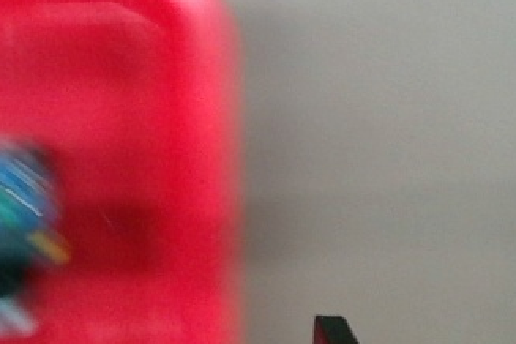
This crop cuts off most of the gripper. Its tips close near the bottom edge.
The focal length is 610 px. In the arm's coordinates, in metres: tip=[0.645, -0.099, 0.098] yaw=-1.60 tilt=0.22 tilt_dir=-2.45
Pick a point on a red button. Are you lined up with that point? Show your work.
Red button: pixel (0, 228)
Going straight down, the gripper lands at: (115, 179)
Error right in the image: about -0.048 m
Error up in the image: about -0.008 m
Image right, in the arm's axes = (cos(yaw), sin(yaw)) = (cos(-1.60), sin(-1.60)) = (-0.029, -1.000)
Image up, in the arm's axes = (-sin(yaw), cos(yaw)) = (1.000, -0.029)
Move = error right * image right + error up * image up = -0.048 * (-0.029, -1.000) + (-0.008) * (1.000, -0.029) = (-0.007, 0.048) m
Target = tip + move = (0.645, -0.099) + (-0.007, 0.048) = (0.638, -0.051) m
Distance to move = sqrt((-0.007)^2 + 0.048^2) = 0.049 m
Lined up (within 0.02 m)? 0.049 >= 0.02, so no
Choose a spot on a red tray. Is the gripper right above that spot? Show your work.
Red tray: pixel (186, 29)
Going straight down, the gripper lands at: (115, 179)
Error right in the image: about 0.029 m
Error up in the image: about 0.068 m
Image right, in the arm's axes = (cos(yaw), sin(yaw)) = (cos(-1.60), sin(-1.60)) = (-0.029, -1.000)
Image up, in the arm's axes = (-sin(yaw), cos(yaw)) = (1.000, -0.029)
Move = error right * image right + error up * image up = 0.029 * (-0.029, -1.000) + 0.068 * (1.000, -0.029) = (0.067, -0.031) m
Target = tip + move = (0.645, -0.099) + (0.067, -0.031) = (0.712, -0.130) m
Distance to move = sqrt(0.067^2 + (-0.031)^2) = 0.074 m
Lined up (within 0.02 m)? 0.074 >= 0.02, so no
